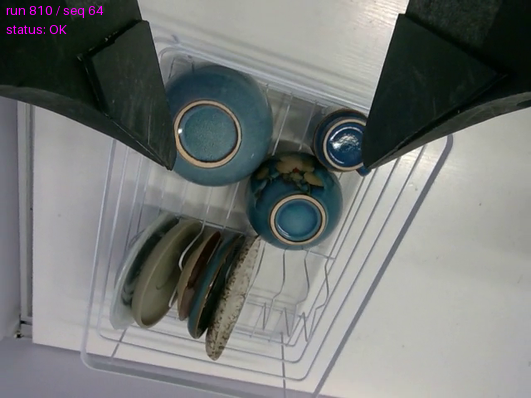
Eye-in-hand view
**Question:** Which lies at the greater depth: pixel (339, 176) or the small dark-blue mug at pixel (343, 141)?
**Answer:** Pixel (339, 176)

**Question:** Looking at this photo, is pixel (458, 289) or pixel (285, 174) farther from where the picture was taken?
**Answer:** Pixel (458, 289)

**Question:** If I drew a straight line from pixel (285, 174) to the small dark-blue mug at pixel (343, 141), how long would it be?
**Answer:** 0.075 m

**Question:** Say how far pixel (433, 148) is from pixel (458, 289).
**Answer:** 0.242 m

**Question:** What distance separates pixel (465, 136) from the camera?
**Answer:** 0.418 m

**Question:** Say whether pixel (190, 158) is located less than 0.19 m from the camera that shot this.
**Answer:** No

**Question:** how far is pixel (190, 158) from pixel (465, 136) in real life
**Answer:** 0.349 m

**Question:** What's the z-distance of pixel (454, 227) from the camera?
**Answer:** 0.468 m

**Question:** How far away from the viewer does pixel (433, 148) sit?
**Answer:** 0.423 m

